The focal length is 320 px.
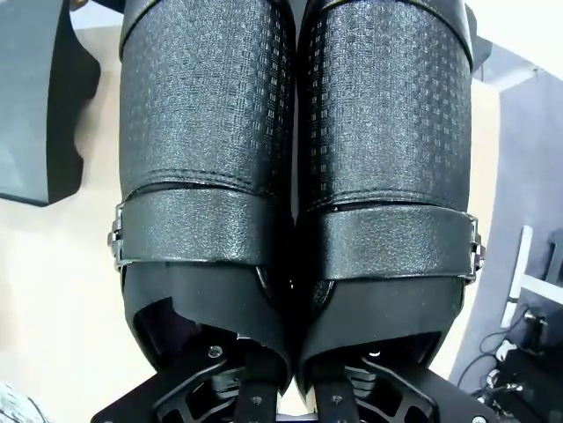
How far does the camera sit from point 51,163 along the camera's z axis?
27.5cm

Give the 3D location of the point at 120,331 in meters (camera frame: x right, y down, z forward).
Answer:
(-0.204, 0.143, 0.347)

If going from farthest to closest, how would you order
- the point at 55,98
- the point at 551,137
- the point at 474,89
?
the point at 551,137 > the point at 474,89 > the point at 55,98

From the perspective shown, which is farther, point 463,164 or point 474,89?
point 474,89

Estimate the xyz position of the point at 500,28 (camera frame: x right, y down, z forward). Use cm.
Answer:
(30.2, -26.2, 30.9)

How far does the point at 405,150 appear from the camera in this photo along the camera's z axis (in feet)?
0.298

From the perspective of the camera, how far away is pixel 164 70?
8.9cm

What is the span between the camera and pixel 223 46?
0.088 metres

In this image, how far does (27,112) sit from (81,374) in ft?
1.155

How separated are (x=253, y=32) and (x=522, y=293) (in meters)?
1.586

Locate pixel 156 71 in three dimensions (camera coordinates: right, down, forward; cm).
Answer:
(-4.1, -4.7, 9.0)

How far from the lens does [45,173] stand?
0.270 meters

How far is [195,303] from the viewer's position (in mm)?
88

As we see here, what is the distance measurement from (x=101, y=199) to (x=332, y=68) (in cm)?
33.7

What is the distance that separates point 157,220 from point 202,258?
18 millimetres

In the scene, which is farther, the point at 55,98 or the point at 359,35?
the point at 55,98

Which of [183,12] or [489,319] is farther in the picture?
[489,319]

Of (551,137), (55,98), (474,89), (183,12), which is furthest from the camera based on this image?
(551,137)

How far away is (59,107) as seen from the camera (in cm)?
26.9

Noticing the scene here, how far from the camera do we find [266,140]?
0.097 meters

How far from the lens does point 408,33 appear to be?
8.8 centimetres

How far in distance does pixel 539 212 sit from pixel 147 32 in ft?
5.185

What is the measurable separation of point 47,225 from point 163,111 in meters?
0.376
